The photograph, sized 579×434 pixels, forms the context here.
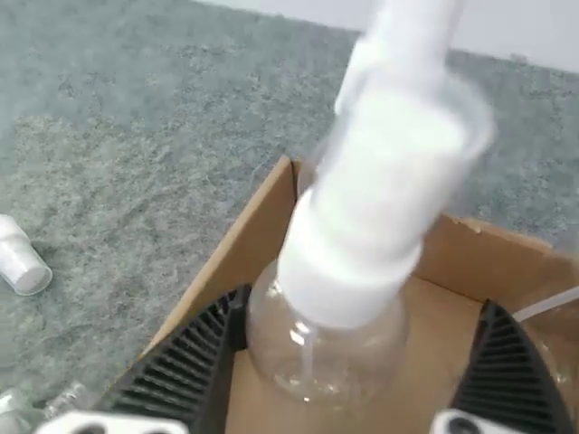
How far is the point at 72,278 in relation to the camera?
223 mm

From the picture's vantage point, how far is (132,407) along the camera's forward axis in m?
0.080

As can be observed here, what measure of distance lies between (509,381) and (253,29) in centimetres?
34.8

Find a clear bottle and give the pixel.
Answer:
[317, 357]

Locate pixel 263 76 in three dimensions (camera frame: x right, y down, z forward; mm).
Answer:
(-27, -112, 324)

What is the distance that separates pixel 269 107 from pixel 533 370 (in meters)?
0.255

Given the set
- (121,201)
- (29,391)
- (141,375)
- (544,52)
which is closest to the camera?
(141,375)

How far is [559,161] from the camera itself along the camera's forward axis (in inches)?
11.11

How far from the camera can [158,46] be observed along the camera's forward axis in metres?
0.346

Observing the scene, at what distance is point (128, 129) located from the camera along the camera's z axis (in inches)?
11.43

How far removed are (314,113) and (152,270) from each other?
161 millimetres

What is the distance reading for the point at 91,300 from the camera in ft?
0.706

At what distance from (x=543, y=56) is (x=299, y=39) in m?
0.204

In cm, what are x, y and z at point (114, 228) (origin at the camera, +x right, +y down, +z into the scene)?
(-10.8, 0.6, 24.2)

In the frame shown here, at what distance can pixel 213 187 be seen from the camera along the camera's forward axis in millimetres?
259

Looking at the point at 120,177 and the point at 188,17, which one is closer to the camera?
the point at 120,177

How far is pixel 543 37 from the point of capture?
1.088 feet

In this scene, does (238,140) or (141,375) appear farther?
(238,140)
